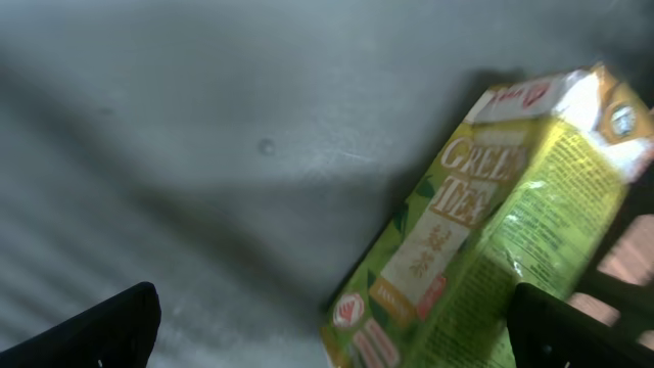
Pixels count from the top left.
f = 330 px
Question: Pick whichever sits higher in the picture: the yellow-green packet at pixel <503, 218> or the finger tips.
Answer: the yellow-green packet at pixel <503, 218>

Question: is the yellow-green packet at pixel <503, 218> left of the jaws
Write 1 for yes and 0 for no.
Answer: 0

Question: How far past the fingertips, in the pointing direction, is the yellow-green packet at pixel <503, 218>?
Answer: 1.3 centimeters

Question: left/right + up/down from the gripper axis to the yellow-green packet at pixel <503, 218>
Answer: right: 5.3 centimeters, then up: 2.0 centimeters

